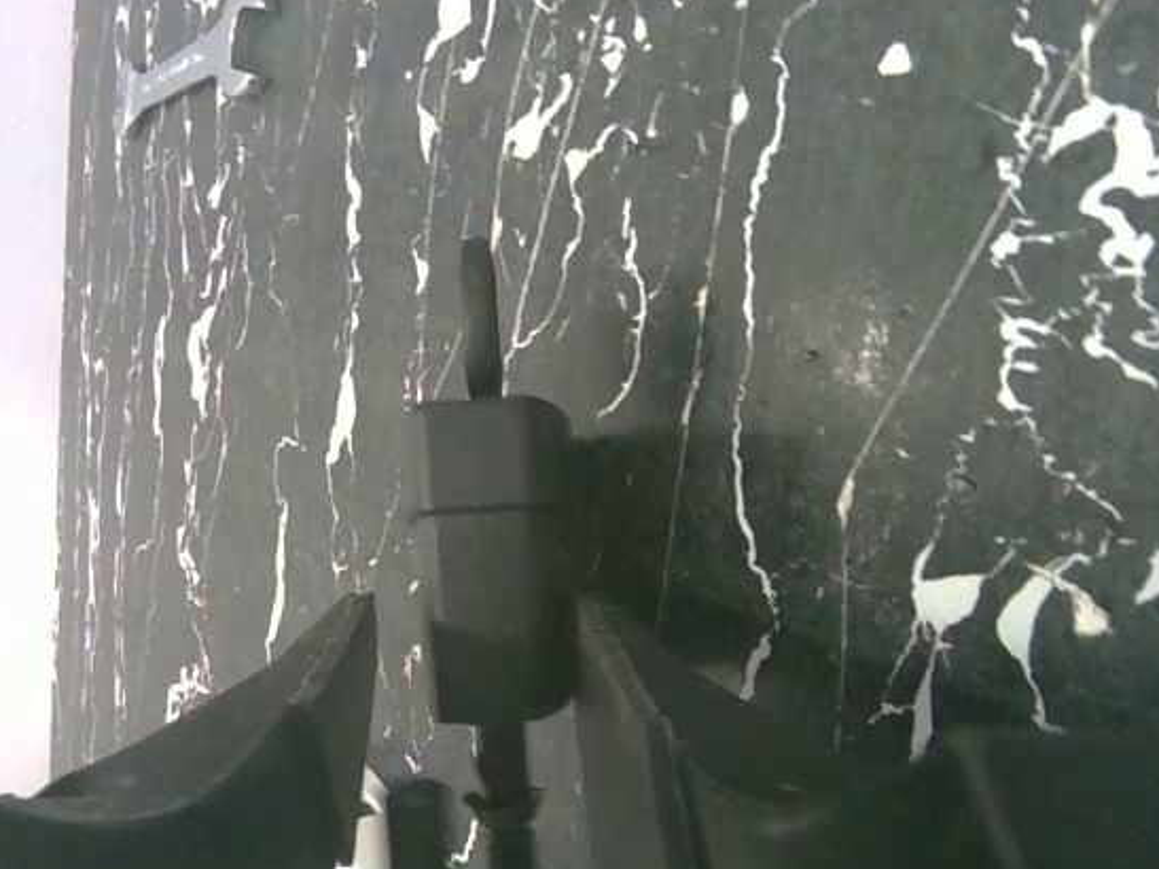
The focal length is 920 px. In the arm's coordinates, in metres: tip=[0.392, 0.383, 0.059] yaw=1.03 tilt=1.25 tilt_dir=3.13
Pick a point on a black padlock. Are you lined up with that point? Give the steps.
Black padlock: pixel (494, 552)
Where the gripper would land if lowered vertically: (615, 598)
Error right in the picture ≈ 0.015 m, ignoring height (the point only appears left of the landing spot because of the viewpoint)
Error up in the picture ≈ 0.008 m
Picture right, in the arm's axes = (cos(yaw), sin(yaw)) = (cos(1.03), sin(1.03)) = (0.515, 0.857)
Picture up, in the arm's axes = (-sin(yaw), cos(yaw)) = (-0.857, 0.515)
Move = error right * picture right + error up * picture up = 0.015 * (0.515, 0.857) + 0.008 * (-0.857, 0.515) = (0.001, 0.017) m
New position = tip + move = (0.392, 0.383) + (0.001, 0.017) = (0.393, 0.400) m
Distance to move = sqrt(0.001^2 + 0.017^2) = 0.017 m
Lined up (within 0.02 m)? 0.017 < 0.02, so yes
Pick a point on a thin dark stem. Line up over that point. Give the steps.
Thin dark stem: pixel (503, 791)
Where the gripper would land if lowered vertically: (615, 598)
Error right in the picture ≈ 0.009 m, ignoring height (the point only appears left of the landing spot because of the viewpoint)
Error up in the picture ≈ -0.029 m
Picture right, in the arm's axes = (cos(yaw), sin(yaw)) = (cos(1.03), sin(1.03)) = (0.515, 0.857)
Picture up, in the arm's axes = (-sin(yaw), cos(yaw)) = (-0.857, 0.515)
Move = error right * picture right + error up * picture up = 0.009 * (0.515, 0.857) + (-0.029) * (-0.857, 0.515) = (0.029, -0.007) m
New position = tip + move = (0.392, 0.383) + (0.029, -0.007) = (0.421, 0.376) m
Distance to move = sqrt(0.029^2 + (-0.007)^2) = 0.030 m
Lined up before the move (within 0.02 m)? 0.030 >= 0.02, so no
